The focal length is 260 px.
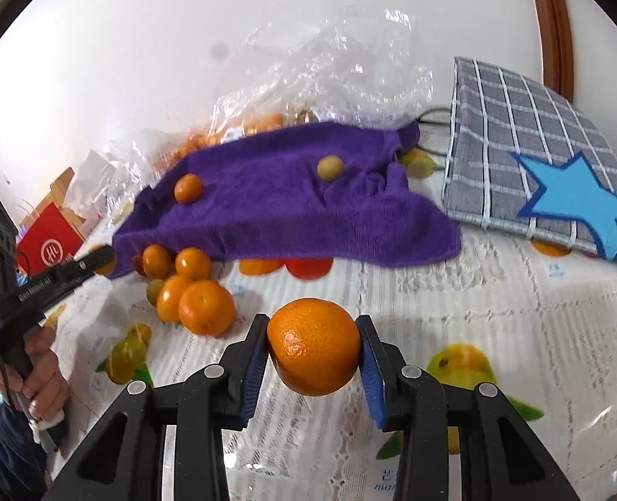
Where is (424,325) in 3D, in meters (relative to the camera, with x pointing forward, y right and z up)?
(0.140, 0.068, -0.044)

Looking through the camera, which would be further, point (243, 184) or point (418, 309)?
point (243, 184)

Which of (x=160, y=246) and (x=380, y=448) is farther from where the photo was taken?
(x=160, y=246)

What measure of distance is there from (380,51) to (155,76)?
0.53m

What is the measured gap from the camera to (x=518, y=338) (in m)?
0.11

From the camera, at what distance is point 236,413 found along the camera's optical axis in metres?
0.06

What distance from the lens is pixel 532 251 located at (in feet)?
0.47

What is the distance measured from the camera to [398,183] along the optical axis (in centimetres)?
18.7

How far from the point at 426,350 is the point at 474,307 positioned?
0.139ft

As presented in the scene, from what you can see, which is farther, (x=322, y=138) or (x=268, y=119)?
(x=268, y=119)

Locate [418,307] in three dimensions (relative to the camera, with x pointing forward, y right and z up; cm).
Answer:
(15.0, 6.8, -3.5)

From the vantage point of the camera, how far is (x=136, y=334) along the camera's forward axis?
19.3cm

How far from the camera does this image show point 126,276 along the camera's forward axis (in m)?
0.26

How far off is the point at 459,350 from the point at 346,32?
0.43 metres

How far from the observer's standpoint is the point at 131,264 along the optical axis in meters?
0.26

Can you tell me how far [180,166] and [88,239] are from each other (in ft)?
0.88

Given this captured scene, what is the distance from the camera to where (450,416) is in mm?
60

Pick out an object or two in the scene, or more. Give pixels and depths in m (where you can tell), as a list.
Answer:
- star cloth (542,164)
- towel (287,203): 0.259 m
